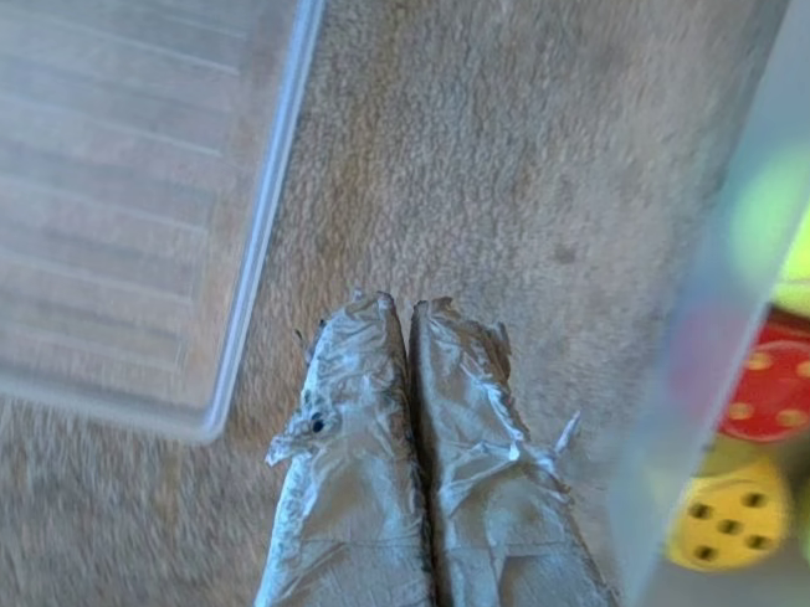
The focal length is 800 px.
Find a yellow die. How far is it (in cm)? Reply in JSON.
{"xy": [732, 523], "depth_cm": 33.6}
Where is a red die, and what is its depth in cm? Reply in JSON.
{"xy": [787, 377], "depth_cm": 30.3}
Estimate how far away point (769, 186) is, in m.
0.284
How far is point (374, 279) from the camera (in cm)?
35.0
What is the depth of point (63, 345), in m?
0.367
